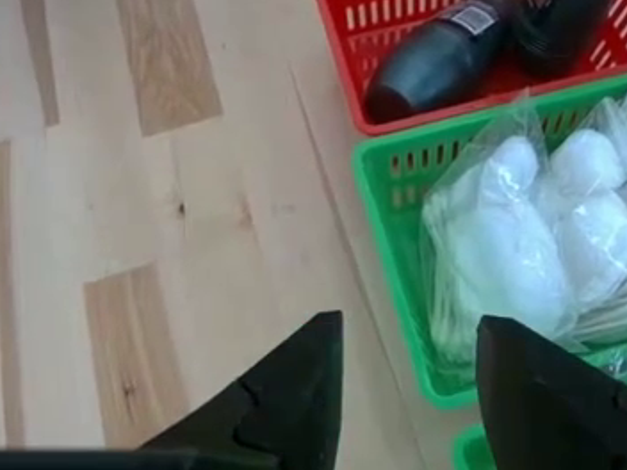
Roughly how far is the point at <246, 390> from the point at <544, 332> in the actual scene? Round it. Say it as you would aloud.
fifteen centimetres
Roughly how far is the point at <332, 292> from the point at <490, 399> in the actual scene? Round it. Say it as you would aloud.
nineteen centimetres
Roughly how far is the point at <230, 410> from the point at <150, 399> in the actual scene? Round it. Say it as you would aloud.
twenty-two centimetres
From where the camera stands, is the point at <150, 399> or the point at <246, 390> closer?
the point at <246, 390>
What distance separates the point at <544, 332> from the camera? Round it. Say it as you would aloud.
twenty centimetres
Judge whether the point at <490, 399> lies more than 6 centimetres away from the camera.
yep
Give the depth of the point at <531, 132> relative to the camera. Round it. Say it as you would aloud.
twenty-four centimetres
